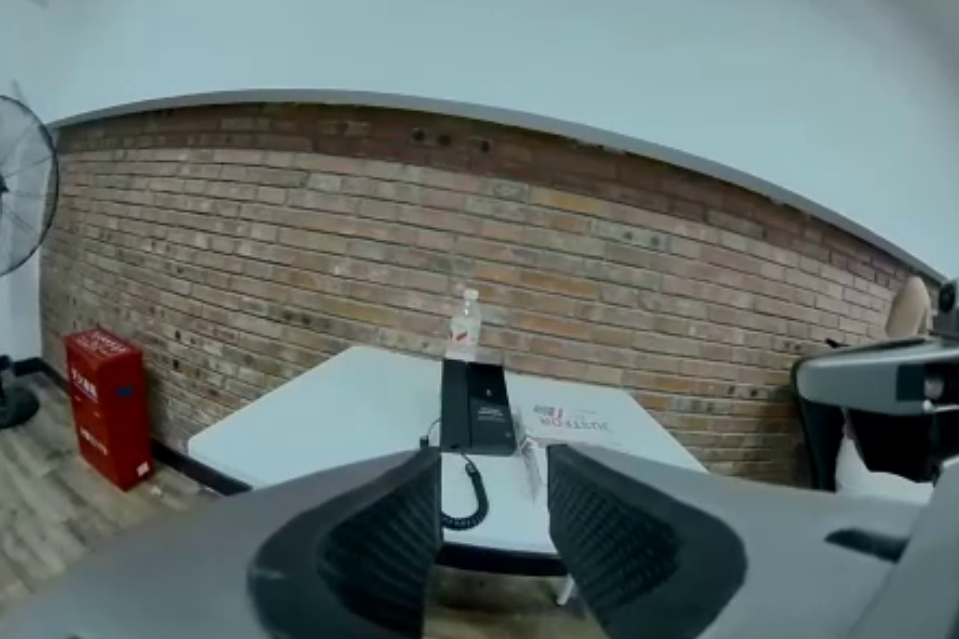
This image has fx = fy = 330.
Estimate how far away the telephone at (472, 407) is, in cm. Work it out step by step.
Actual size ≈ 11.6 cm
Endpoints: (442, 407), (509, 407)
Size in pixels = 509 - 442 = 67 px
Depth = focal length × actual size / size in pixels = 330 × 11.6 / 67 = 57.1 cm
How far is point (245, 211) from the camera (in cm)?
91.8
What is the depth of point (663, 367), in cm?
93.4
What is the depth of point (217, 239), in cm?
92.6
